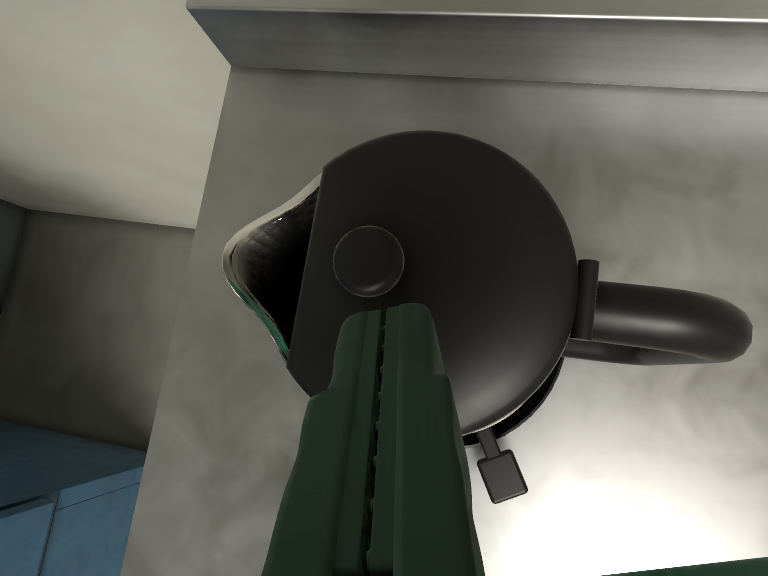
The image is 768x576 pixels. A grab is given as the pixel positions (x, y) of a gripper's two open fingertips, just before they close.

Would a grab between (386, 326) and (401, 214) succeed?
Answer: Yes

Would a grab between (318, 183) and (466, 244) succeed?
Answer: No

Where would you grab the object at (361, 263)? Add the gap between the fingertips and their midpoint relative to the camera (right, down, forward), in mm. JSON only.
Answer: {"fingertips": [[312, 297], [429, 238]], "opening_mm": 46, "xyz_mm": [-4, -7, 175]}

